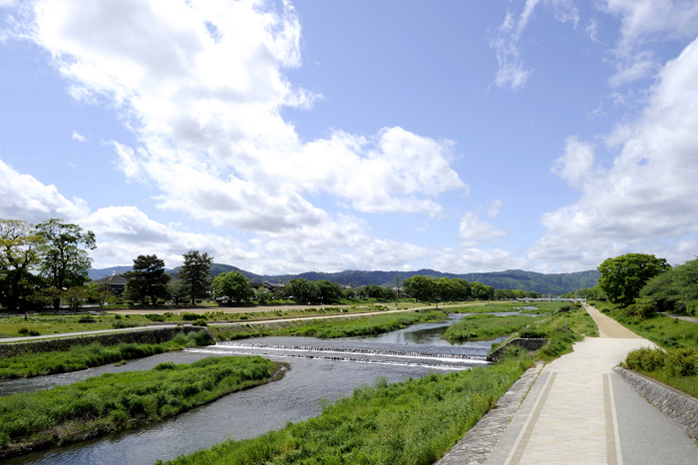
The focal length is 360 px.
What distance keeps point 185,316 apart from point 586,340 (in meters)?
59.1

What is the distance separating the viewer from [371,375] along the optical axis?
97.9 feet

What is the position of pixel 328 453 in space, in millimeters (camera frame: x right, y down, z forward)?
(-725, 7829, 12727)

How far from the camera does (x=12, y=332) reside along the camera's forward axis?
37.9 meters

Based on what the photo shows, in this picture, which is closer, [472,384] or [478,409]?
[478,409]

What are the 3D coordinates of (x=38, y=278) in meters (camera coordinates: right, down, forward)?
(-54.26, 8.10, 62.72)

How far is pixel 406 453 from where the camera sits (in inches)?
436

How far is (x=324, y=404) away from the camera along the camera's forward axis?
21.3 m

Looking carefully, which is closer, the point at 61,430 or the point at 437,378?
the point at 61,430

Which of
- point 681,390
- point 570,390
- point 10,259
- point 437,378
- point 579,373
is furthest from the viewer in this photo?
point 10,259

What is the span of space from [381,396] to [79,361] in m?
28.1

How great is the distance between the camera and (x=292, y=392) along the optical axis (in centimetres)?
2528

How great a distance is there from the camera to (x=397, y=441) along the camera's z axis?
12.3 metres

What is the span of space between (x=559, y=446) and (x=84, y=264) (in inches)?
3308

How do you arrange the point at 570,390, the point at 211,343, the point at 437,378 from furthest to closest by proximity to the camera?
the point at 211,343 > the point at 437,378 > the point at 570,390

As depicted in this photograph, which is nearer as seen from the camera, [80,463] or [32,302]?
[80,463]

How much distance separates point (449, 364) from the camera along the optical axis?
3234 cm

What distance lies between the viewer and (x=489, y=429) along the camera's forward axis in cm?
1208

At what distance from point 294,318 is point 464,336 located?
3375 centimetres

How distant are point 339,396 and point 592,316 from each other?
67172 millimetres

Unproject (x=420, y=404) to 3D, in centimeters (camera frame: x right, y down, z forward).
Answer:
(361, 872, 1820)

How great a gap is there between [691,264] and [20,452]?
60815mm

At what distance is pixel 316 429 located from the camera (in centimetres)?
1573
